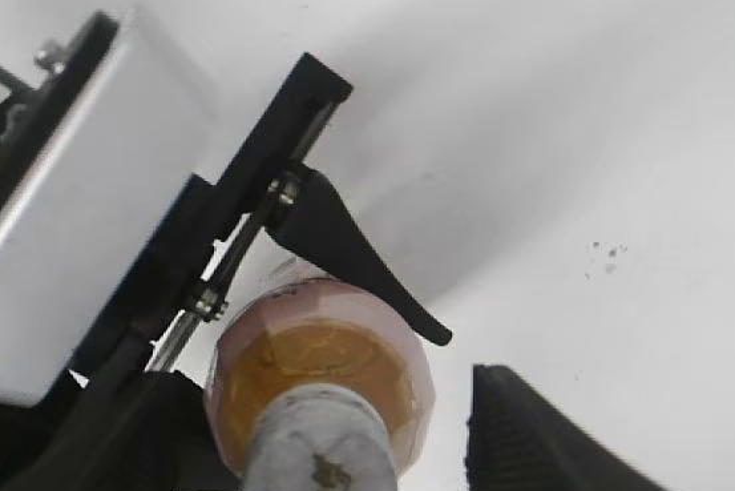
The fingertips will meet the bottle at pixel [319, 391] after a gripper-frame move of 1 mm left, 1 mm up and 8 mm forward.
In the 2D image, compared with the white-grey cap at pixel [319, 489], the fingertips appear higher.
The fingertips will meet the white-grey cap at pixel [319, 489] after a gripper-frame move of 1 mm left, 8 mm down and 9 mm back.
